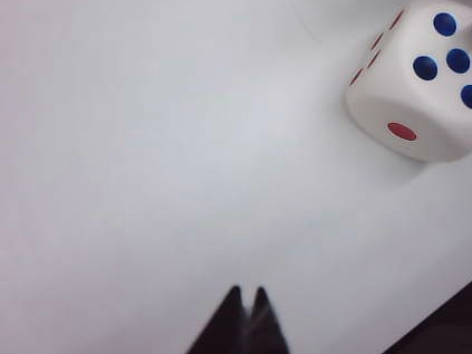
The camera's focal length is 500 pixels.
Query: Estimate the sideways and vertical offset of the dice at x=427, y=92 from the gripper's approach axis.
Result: You'd move 8.3 cm to the right and 5.5 cm down.
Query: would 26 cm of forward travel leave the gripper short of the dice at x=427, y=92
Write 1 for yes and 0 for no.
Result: 0
